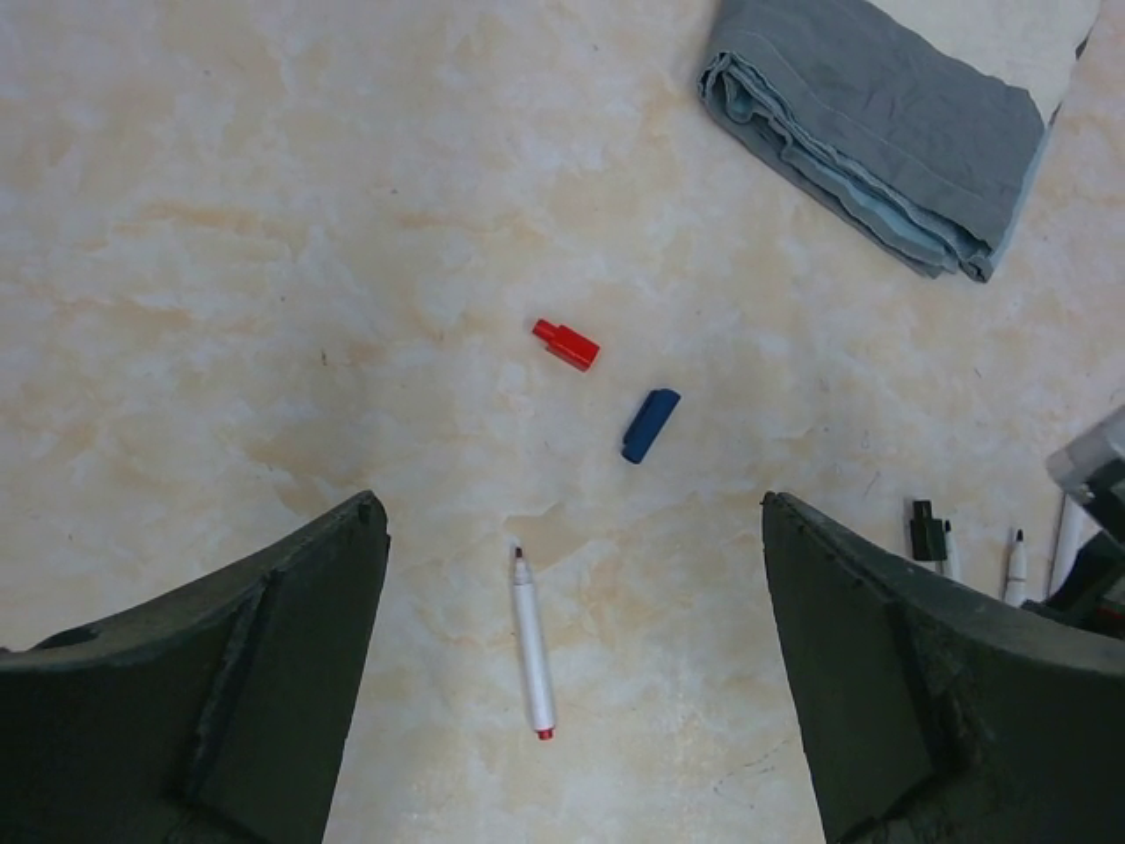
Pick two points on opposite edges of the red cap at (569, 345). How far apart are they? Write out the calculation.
Physical span ≈ 3.3 cm
Edge pixels: (535, 325), (593, 360)
Span in pixels = sqrt((593 - 535)^2 + (360 - 325)^2) = 68 px
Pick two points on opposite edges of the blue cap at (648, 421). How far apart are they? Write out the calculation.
Physical span ≈ 4.3 cm
Edge pixels: (625, 460), (668, 389)
Span in pixels = sqrt((668 - 625)^2 + (460 - 389)^2) = 83 px
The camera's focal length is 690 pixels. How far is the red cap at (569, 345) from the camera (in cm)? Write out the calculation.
Distance = focal length * physical span / span in pixels = 690 * 3.3 / 68 = 33.5 cm
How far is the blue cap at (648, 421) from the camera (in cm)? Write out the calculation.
Distance = focal length * physical span / span in pixels = 690 * 4.3 / 83 = 35.7 cm
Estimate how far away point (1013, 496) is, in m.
0.400
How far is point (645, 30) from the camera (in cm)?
39.0
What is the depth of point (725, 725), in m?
0.341
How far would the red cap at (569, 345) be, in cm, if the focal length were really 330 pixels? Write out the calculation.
Distance = focal length * physical span / span in pixels = 330 * 3.3 / 68 = 16.0 cm
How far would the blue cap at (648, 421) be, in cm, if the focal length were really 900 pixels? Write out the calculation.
Distance = focal length * physical span / span in pixels = 900 * 4.3 / 83 = 46.6 cm
